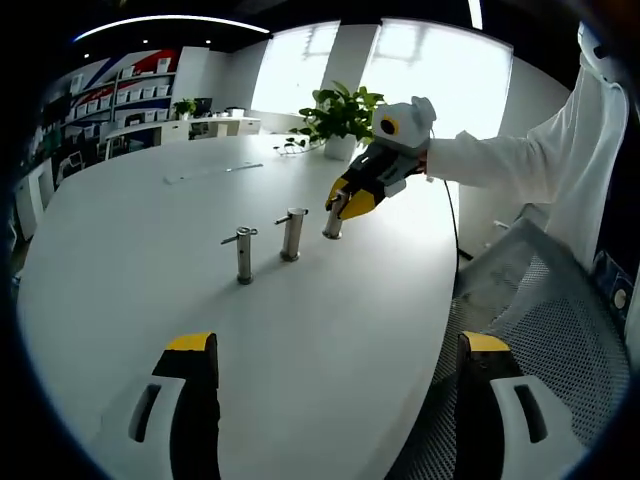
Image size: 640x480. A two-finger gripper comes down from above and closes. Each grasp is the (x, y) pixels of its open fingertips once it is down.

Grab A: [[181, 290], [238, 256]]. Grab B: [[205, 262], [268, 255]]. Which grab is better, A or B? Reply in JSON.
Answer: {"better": "B", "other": "finger_hits_object"}

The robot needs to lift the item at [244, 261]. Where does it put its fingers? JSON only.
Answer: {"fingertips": [[225, 246], [256, 271]]}

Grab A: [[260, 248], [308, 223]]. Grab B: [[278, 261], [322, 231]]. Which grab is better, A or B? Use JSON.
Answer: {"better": "A", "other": "slips"}

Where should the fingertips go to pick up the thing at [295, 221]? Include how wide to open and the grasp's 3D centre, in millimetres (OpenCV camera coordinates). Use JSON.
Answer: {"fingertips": [[267, 227], [316, 243]], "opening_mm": 63, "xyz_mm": [-49, -10, 244]}

